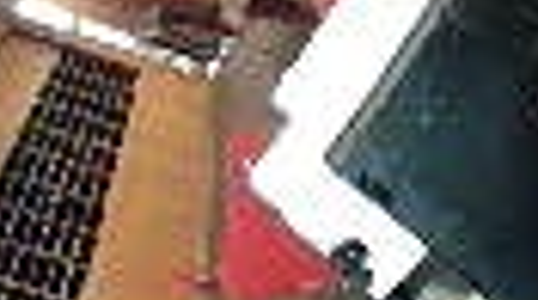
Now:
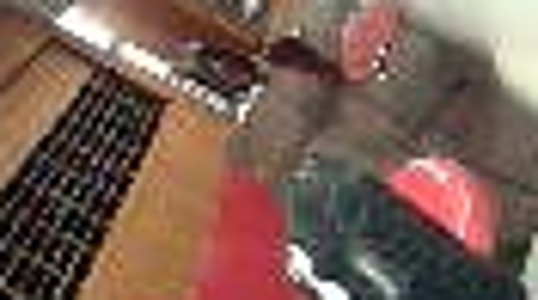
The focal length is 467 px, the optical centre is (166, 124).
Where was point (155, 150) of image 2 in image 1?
[135, 121]
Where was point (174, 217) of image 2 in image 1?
[167, 184]
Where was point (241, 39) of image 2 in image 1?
out of view
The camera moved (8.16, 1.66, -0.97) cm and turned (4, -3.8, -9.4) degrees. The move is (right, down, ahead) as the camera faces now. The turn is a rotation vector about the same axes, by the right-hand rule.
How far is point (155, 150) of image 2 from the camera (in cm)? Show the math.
Same point in image 1: (135, 121)
Lens distortion: small
Without the rotation = (135, 121) rotated by (-4, 3.8, 9.4) degrees = (164, 151)
Shift in x = 164 - 155 = 9 px, too small to triangulate
Estimated depth: about 425.8 cm
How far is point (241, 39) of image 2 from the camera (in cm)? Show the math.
Same point in image 1: out of view, so can't triangulate
Estimated depth: about 539.6 cm
